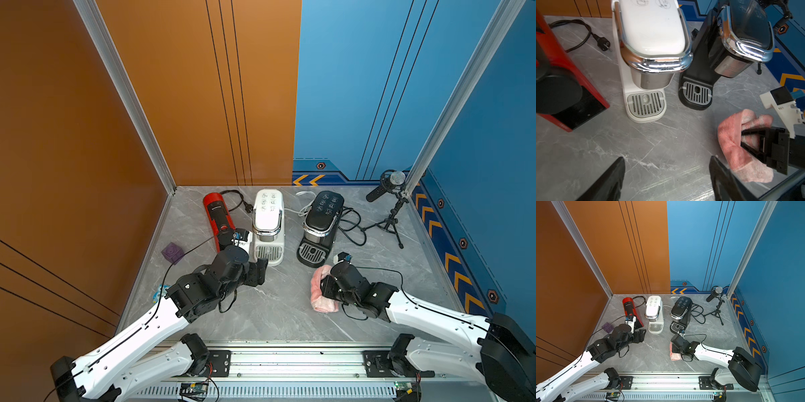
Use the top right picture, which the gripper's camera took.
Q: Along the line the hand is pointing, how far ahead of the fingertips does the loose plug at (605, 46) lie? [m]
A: 0.346 meters.
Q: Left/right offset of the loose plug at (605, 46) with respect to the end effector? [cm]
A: I'd say 20.7 centimeters to the left.
